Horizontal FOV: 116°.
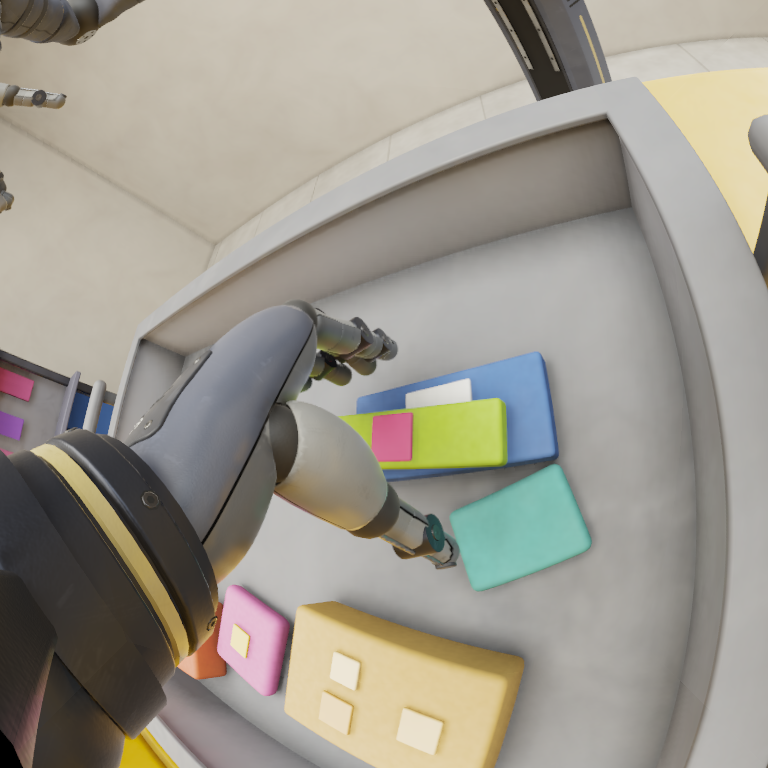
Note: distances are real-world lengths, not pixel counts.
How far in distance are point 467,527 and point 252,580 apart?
211 millimetres

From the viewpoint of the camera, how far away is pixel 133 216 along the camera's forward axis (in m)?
2.171

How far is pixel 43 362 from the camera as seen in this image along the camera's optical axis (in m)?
1.623

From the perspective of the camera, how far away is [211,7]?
1000mm

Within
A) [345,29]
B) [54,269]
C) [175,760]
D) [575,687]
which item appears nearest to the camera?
[575,687]

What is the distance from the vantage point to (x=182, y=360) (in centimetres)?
51.9

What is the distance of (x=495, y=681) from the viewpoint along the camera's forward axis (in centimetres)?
13.1

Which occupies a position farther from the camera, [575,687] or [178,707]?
[178,707]

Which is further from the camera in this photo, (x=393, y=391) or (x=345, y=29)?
(x=345, y=29)

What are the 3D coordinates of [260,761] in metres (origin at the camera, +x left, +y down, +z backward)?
(0.097, 0.295, -0.181)

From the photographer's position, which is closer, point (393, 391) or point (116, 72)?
point (393, 391)

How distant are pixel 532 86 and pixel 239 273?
65.8cm

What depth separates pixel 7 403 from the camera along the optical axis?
2.978 ft

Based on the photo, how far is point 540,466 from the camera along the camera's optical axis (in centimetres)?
19.2

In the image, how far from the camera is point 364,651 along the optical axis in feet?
0.566

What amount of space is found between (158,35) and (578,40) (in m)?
1.993

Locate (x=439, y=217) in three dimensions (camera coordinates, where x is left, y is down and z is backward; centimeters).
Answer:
(-3.8, -11.5, -24.3)

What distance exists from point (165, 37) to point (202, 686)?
2.379 meters

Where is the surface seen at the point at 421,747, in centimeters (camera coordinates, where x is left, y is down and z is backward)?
(-1.9, 18.4, -13.0)

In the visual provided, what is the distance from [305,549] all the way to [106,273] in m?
2.650

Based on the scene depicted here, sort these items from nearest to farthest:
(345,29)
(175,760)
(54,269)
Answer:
(175,760) < (345,29) < (54,269)

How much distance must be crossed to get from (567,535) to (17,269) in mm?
2770

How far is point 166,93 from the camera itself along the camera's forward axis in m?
1.432
